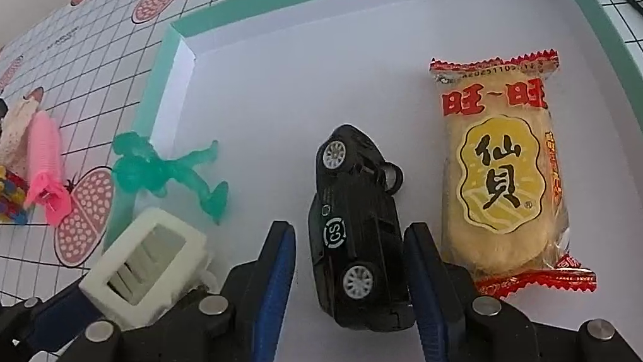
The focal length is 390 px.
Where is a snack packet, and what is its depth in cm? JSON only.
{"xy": [504, 208], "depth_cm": 11.0}
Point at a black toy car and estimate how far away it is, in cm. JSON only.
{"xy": [354, 227], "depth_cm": 11.5}
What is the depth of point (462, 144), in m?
0.128
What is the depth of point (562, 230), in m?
0.105
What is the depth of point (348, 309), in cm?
10.5
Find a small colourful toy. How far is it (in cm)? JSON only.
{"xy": [140, 168], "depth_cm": 14.4}
